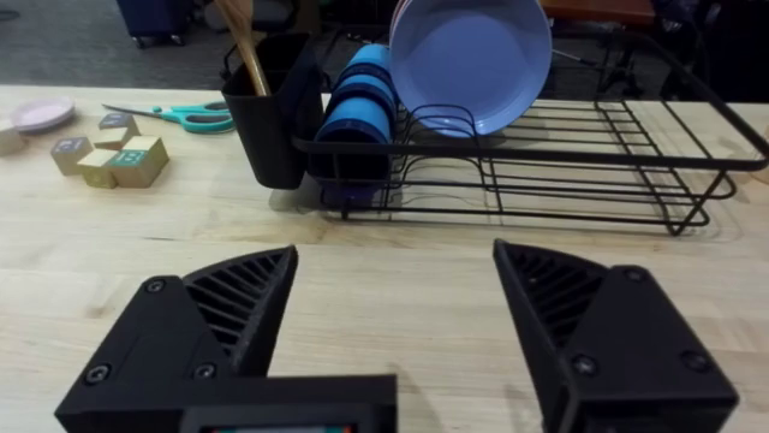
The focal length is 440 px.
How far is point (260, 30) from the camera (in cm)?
219.6
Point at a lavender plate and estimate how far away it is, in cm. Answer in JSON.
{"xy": [468, 60], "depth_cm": 50.5}
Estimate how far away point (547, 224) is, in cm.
42.2
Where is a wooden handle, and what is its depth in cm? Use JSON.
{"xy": [242, 48], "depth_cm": 40.3}
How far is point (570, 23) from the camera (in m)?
1.54
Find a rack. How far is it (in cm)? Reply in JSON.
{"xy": [577, 156], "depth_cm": 34.4}
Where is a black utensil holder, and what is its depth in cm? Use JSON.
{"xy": [275, 114], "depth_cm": 35.8}
